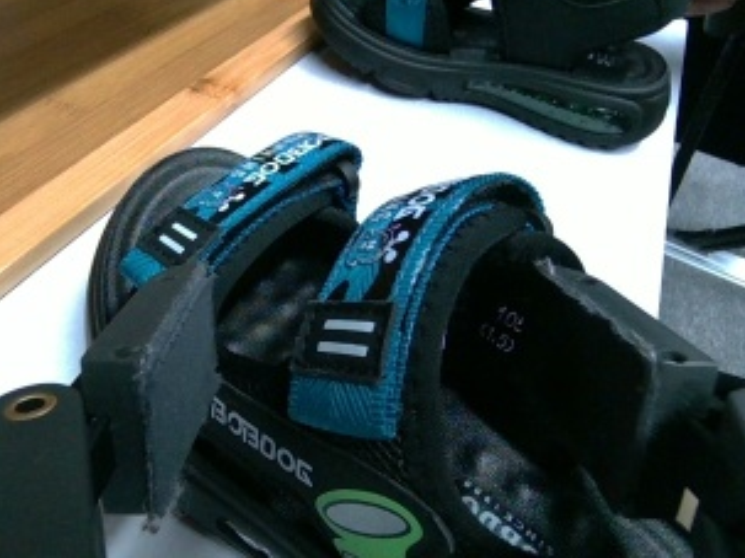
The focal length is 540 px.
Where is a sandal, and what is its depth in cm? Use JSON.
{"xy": [542, 60], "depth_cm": 26.4}
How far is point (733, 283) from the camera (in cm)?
127.6
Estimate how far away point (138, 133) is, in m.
0.22
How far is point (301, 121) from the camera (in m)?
0.26
